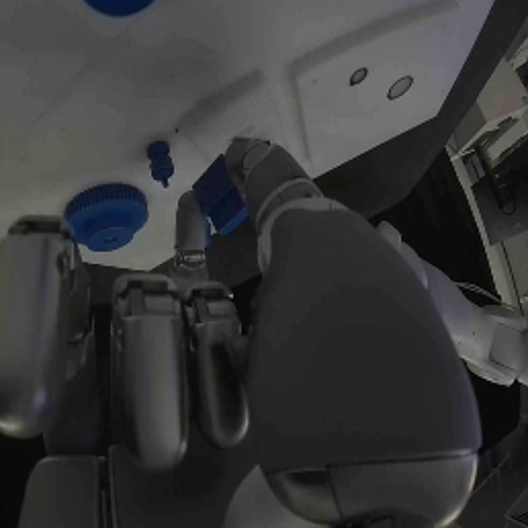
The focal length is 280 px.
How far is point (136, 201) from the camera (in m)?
0.179
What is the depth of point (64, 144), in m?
0.119
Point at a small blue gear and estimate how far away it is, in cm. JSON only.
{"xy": [107, 215], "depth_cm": 16.9}
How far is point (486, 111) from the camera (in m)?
1.029
